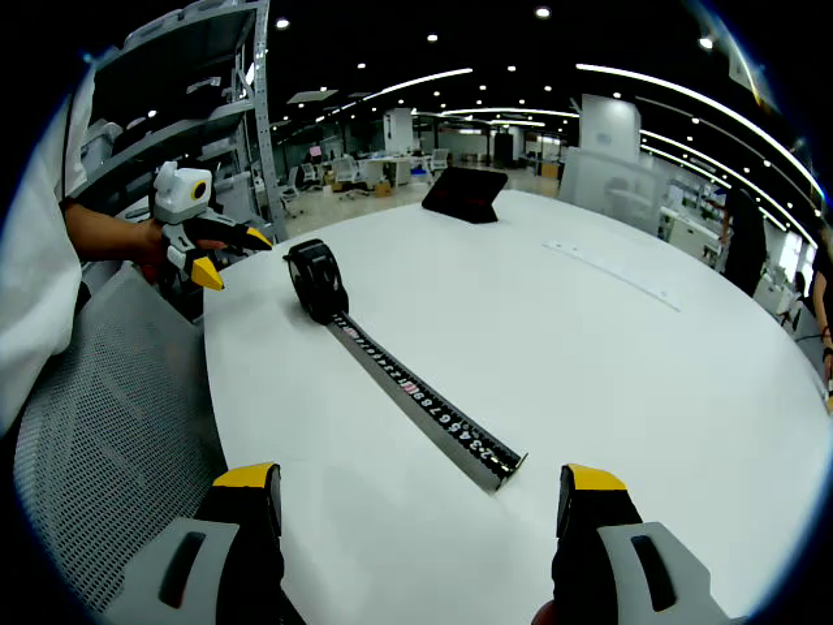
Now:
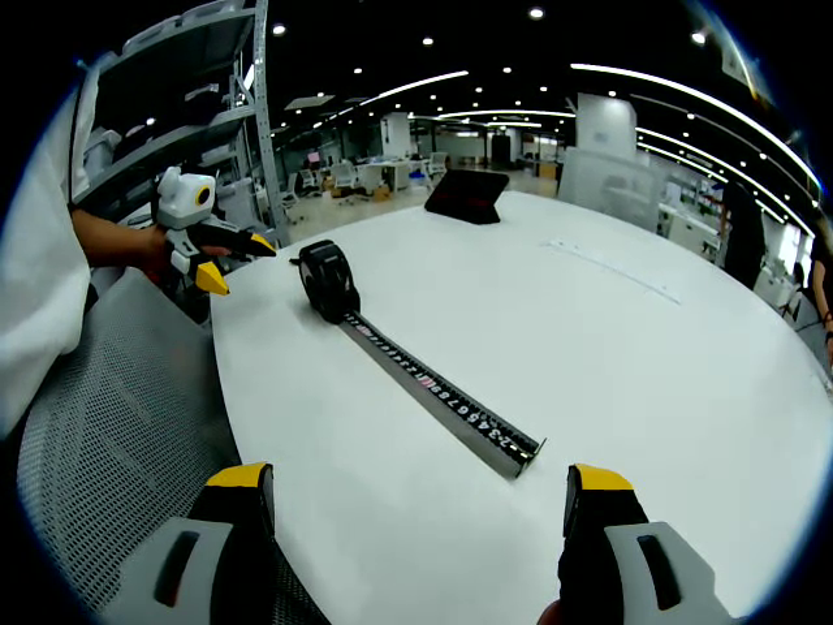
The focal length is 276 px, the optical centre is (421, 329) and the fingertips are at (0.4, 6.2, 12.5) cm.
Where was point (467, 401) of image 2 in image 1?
[450, 410]
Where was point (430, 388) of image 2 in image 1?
[412, 395]
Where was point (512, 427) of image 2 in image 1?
[494, 439]
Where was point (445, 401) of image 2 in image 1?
[427, 409]
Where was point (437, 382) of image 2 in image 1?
[421, 388]
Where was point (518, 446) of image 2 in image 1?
[499, 459]
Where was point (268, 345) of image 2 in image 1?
[259, 343]
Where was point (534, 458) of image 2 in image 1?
[515, 472]
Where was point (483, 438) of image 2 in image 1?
[464, 449]
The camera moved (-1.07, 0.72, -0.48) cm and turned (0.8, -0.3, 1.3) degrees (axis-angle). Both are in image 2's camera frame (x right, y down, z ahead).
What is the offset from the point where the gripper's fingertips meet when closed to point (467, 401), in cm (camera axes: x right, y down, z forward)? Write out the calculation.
Same point in image 1: (450, 410)
Lens distortion: small
With the camera's turn undone = (450, 410) rotated by (-0.8, 0.3, -1.3) degrees = (453, 414)
Disparity in x = 453 - 467 = -14 px
Pixels from centre = 453 - 421 = 32 px
Depth = (focal length * move right - pixels from centre * move ahead) / disparity = (276 * (-1.07) - 32 * (-0.48)) / (-14) = (-295.32 - (-15.36)) / (-14) = -279.96 / (-14) = 20.0 cm
Right of the camera: about 3.5 cm
Down from the camera: about 5.4 cm
From the fingertips = (right, down, depth) - fingertips = (3.5, 5.4, 20.0) - (0.4, 6.2, 12.5) = (3.1, -0.8, 7.5) cm
Between the fingers? no
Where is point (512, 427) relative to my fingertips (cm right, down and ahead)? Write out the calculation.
Same point in image 1: (494, 439)
Lens distortion: small
With the camera's turn undone = (494, 439) rotated by (-0.8, 0.3, -1.3) degrees = (499, 442)
Disparity in y = 442 - 427 = 15 px
Pixels from centre = 442 - 329 = 113 px
Depth = (focal length * move down - pixels from centre * move ahead) / disparity = (276 * 0.72 - 113 * (-0.48)) / 15 = (198.72 - (-54.24)) / 15 = 252.96 / 15 = 16.9 cm
Right of the camera: about 6.1 cm
Down from the camera: about 6.5 cm
From the fingertips = (right, down, depth) - fingertips = (6.1, 6.5, 16.9) - (0.4, 6.2, 12.5) = (5.7, 0.3, 4.4) cm
Between the fingers? no
